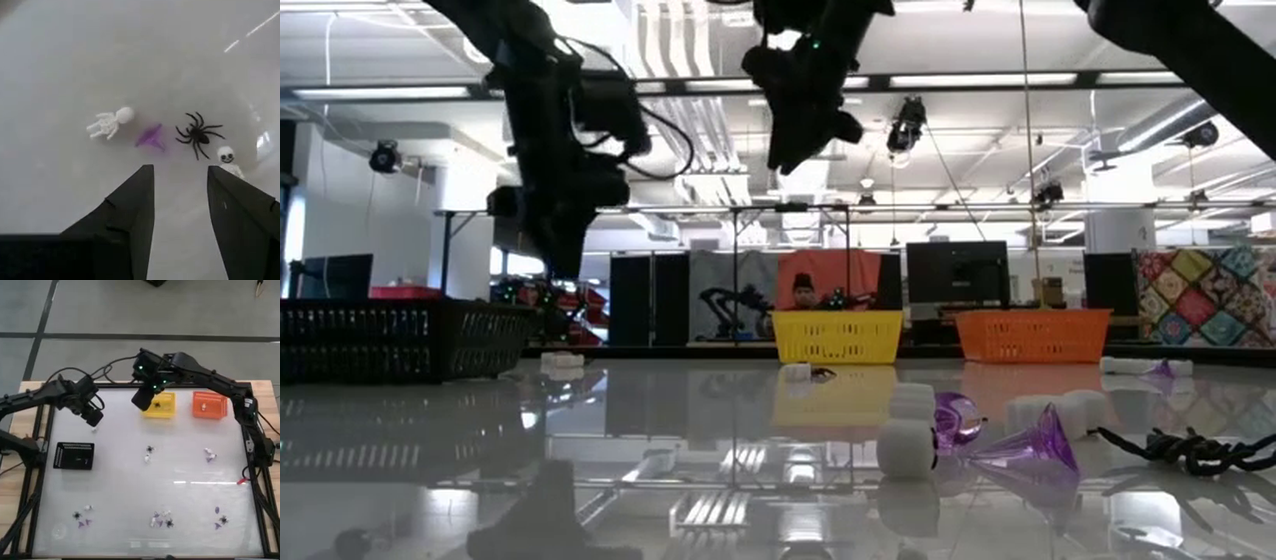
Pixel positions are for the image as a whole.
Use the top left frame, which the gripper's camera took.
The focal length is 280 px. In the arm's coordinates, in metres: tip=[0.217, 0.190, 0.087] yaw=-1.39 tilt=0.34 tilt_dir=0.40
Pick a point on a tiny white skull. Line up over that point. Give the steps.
Tiny white skull: pixel (225, 156)
Where the gripper would land: (180, 153)
Gap right in the picture ~ 0.030 m
Gap up in the picture ~ 0.000 m
Picture right, in the arm's axes = (cos(yaw), sin(yaw)) = (cos(-1.39), sin(-1.39)) = (0.180, -0.984)
Picture up, in the arm's axes = (-sin(yaw), cos(yaw)) = (0.984, 0.180)
Move = gap right * picture right + gap up * picture up = 0.030 * (0.180, -0.984) + 0.000 * (0.984, 0.180) = (0.005, -0.030) m
Target = tip + move = (0.217, 0.190) + (0.005, -0.030) = (0.222, 0.160) m
Length of the move = sqrt(0.005**2 + (-0.030)**2) = 0.030 m
Lined up before the move (within 0.02 m)? 0.030 >= 0.02, so no
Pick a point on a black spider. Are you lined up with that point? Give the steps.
Black spider: pixel (198, 134)
Where the gripper would land: (180, 153)
Gap right in the picture ~ 0.013 m
Gap up in the picture ~ 0.015 m
Picture right, in the arm's axes = (cos(yaw), sin(yaw)) = (cos(-1.39), sin(-1.39)) = (0.180, -0.984)
Picture up, in the arm's axes = (-sin(yaw), cos(yaw)) = (0.984, 0.180)
Move = gap right * picture right + gap up * picture up = 0.013 * (0.180, -0.984) + 0.015 * (0.984, 0.180) = (0.017, -0.010) m
Target = tip + move = (0.217, 0.190) + (0.017, -0.010) = (0.234, 0.180) m
Length of the move = sqrt(0.017**2 + (-0.010)**2) = 0.01972 m
Lined up (within 0.02 m)? 0.01972 < 0.02, so yes
